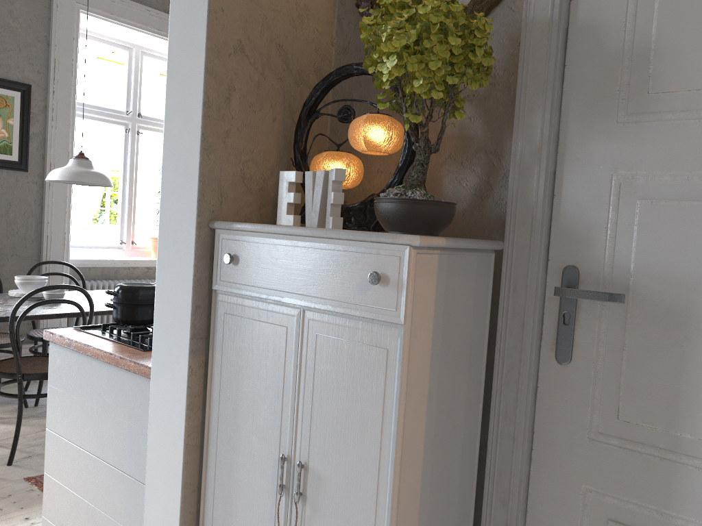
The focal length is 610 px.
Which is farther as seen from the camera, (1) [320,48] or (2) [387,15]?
(1) [320,48]

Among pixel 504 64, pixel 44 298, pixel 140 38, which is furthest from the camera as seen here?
pixel 140 38

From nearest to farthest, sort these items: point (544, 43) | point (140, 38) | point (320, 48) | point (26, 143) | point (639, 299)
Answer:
point (639, 299) < point (544, 43) < point (320, 48) < point (26, 143) < point (140, 38)

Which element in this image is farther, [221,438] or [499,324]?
[221,438]

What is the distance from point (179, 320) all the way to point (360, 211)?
1.84 ft

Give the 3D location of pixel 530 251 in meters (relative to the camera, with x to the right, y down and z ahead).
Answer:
(0.36, -0.03, 1.42)

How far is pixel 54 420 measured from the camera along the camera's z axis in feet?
7.10

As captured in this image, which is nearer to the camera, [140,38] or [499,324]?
[499,324]

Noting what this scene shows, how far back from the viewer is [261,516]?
146 centimetres

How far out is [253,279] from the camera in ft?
4.84

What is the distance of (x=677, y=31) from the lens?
125 cm

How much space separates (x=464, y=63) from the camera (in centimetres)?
132

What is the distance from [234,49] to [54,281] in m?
3.65

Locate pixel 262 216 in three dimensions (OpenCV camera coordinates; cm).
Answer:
(-32, -13, 172)

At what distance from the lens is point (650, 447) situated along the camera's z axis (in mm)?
1289

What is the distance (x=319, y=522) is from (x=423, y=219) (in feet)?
2.33

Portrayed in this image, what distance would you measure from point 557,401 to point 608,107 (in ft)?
2.21

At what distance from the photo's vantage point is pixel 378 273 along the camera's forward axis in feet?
4.01

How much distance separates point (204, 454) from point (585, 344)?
100cm

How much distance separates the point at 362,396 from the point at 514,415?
40 cm

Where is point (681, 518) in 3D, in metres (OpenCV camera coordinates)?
(0.63, 0.53, 1.25)

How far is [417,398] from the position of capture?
1.24 metres

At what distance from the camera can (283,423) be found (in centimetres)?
142
